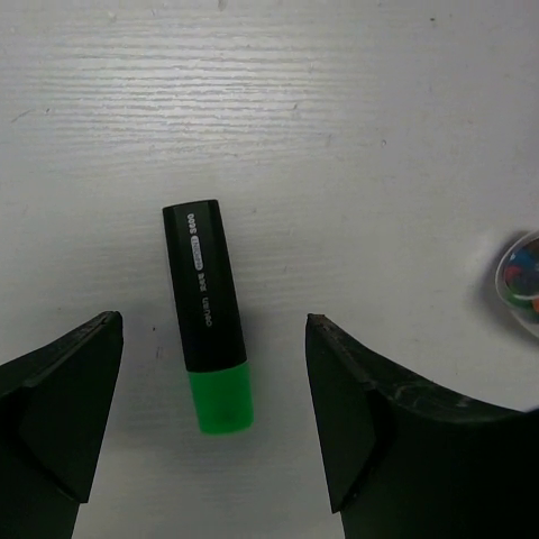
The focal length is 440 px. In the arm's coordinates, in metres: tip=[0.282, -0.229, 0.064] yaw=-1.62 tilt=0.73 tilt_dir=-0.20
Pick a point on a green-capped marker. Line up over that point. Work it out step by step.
Green-capped marker: at (204, 325)
Going straight down, the gripper lands at: (203, 298)
Gap right in the picture ≈ 0.001 m
Gap up in the picture ≈ -0.012 m
Picture right, in the arm's axes = (cos(yaw), sin(yaw)) = (cos(-1.62), sin(-1.62)) = (-0.049, -0.999)
Picture up, in the arm's axes = (-sin(yaw), cos(yaw)) = (0.999, -0.049)
Move = gap right · picture right + gap up · picture up = 0.001 · (-0.049, -0.999) + (-0.012) · (0.999, -0.049) = (-0.012, 0.000) m
Goal = tip + move = (0.282, -0.229) + (-0.012, 0.000) = (0.270, -0.229) m
Distance to move = √((-0.012)² + 0.000²) = 0.012 m
Already lined up (within 0.02 m)? 0.012 < 0.02, so yes
